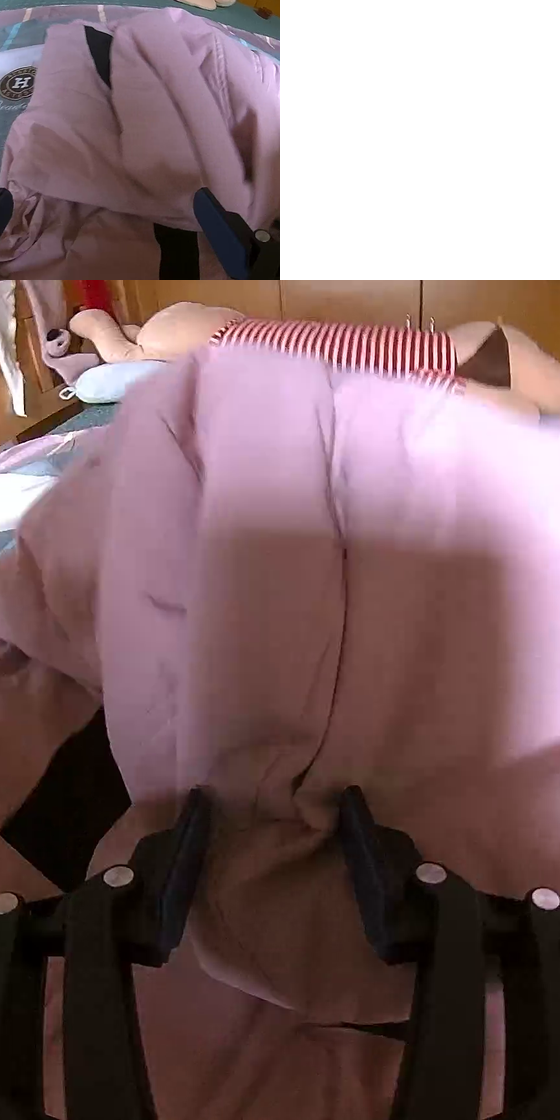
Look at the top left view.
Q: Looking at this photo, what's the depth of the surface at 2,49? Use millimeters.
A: 340 millimeters
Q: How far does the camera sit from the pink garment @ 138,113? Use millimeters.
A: 164 millimeters
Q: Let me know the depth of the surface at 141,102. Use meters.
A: 0.167 meters
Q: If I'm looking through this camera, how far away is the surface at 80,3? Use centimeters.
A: 55.6 centimeters
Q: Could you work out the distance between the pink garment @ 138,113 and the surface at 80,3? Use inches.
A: 22.7 inches
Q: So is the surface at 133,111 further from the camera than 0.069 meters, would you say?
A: yes
